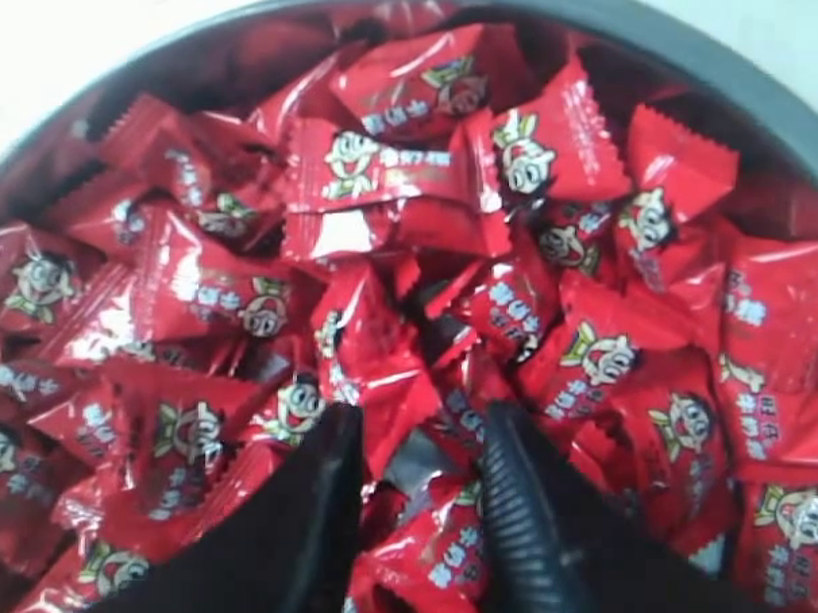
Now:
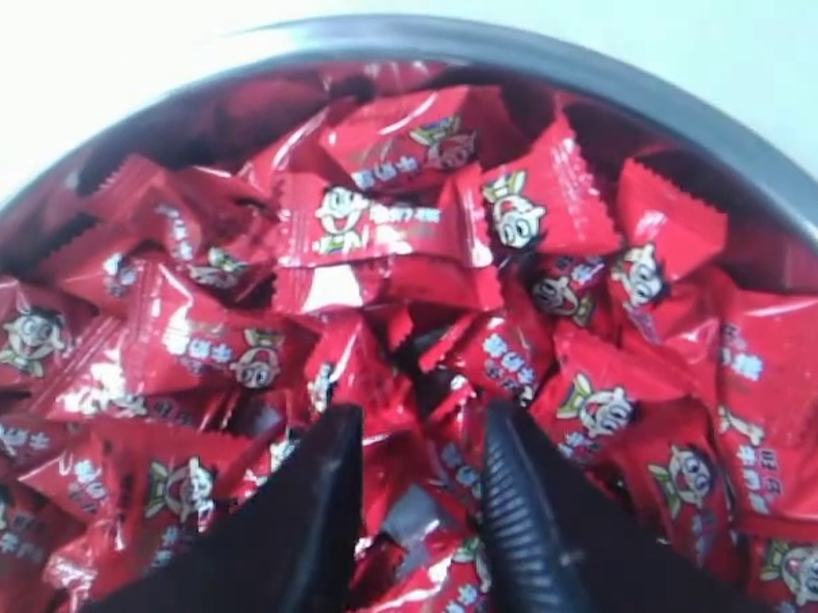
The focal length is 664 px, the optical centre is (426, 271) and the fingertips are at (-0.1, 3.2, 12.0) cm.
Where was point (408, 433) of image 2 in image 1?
[413, 379]
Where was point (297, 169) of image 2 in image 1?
[307, 114]
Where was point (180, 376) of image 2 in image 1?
[188, 323]
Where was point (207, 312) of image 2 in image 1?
[215, 260]
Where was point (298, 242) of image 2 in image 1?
[308, 187]
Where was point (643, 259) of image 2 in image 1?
[651, 203]
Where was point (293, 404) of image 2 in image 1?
[301, 350]
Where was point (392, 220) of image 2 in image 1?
[402, 163]
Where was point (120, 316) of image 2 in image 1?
[129, 263]
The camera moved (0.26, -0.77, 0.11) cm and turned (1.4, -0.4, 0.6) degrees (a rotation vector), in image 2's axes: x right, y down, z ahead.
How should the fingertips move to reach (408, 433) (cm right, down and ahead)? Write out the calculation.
Match in image 1: (413, 379)
Lens distortion: small
Without the rotation = (413, 379) rotated by (-1.4, 0.4, -0.6) degrees = (419, 396)
Disparity in y = 396 - 433 = -37 px
Pixels from centre = 396 - 271 = 125 px
Depth = (focal length × move down - pixels from centre × move ahead) / disparity = (664 × (-0.77) - 125 × 0.11) / (-37) = (-511.28 - 13.75) / (-37) = -525.03 / (-37) = 14.2 cm
Right of the camera = (x - centre x) × depth / focal length = (408 - 426) × 14.2 / 664 = -0.4 cm
Down from the camera = (y - centre y) × depth / focal length = (433 - 271) × 14.2 / 664 = 3.5 cm
From the fingertips = (right, down, depth) - fingertips = (-0.4, 3.5, 14.2) - (-0.1, 3.2, 12.0) = (-0.3, 0.3, 2.2) cm
Would closing now pinch that exact spot? no
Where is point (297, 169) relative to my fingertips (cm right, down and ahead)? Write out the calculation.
Match in image 1: (307, 114)
Lens distortion: small
Without the rotation = (307, 114) rotated by (-1.4, 0.4, -0.6) degrees = (311, 132)
Disparity in y = 132 - 169 = -37 px
Pixels from centre = 132 - 271 = -139 px
Depth = (focal length × move down - pixels from centre × move ahead) / disparity = (664 × (-0.77) - (-139) × 0.11) / (-37) = (-511.28 - (-15.29)) / (-37) = -495.99 / (-37) = 13.4 cm
Right of the camera = (x - centre x) × depth / focal length = (297 - 426) × 13.4 / 664 = -2.6 cm
Down from the camera = (y - centre y) × depth / focal length = (169 - 271) × 13.4 / 664 = -2.1 cm
From the fingertips = (right, down, depth) - fingertips = (-2.6, -2.1, 13.4) - (-0.1, 3.2, 12.0) = (-2.5, -5.3, 1.4) cm
Would closing now pinch that exact spot? no
